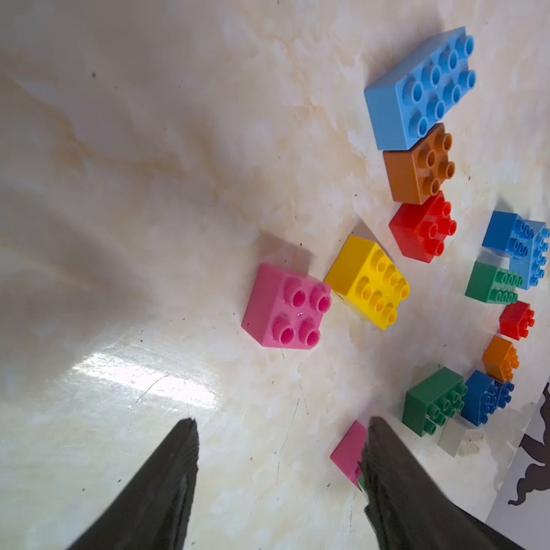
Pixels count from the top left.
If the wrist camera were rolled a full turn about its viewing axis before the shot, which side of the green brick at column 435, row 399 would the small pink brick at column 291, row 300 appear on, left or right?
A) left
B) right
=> A)
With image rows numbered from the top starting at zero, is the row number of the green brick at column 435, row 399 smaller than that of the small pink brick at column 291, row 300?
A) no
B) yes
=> A)
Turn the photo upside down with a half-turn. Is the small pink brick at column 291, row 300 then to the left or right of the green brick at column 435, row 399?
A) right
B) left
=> A)
